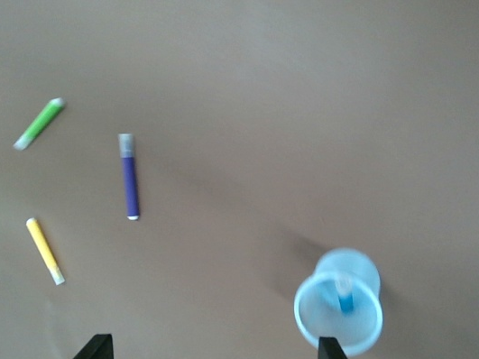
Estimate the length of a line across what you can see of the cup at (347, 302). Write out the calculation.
Physical span ≈ 8.6 cm
Edges: (294, 302), (380, 302)
Span in pixels = 380 - 294 = 86 px
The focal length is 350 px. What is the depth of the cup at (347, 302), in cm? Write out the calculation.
Depth = focal length · physical span / span in pixels = 350 · 8.6 / 86 = 35.0 cm
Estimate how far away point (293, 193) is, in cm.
45.0
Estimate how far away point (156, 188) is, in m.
0.531
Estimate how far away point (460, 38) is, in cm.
35.2
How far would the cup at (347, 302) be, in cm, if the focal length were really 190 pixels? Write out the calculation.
Depth = focal length · physical span / span in pixels = 190 · 8.6 / 86 = 19.0 cm
